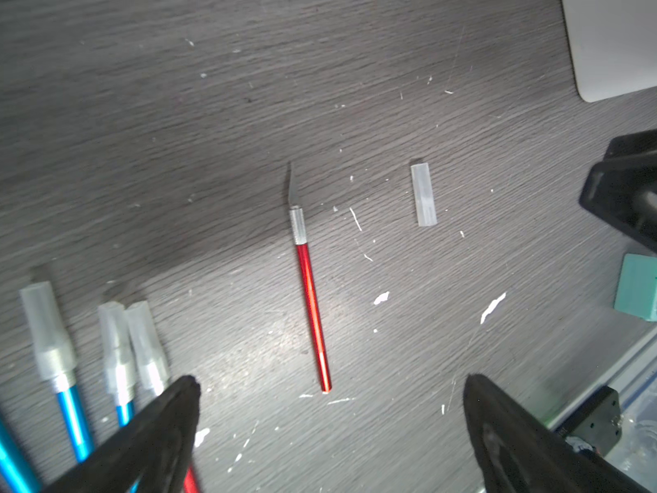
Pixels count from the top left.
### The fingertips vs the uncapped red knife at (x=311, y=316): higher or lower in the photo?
lower

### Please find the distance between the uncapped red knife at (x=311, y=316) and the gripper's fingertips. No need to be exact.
3 inches

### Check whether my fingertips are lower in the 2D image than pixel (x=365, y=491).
no

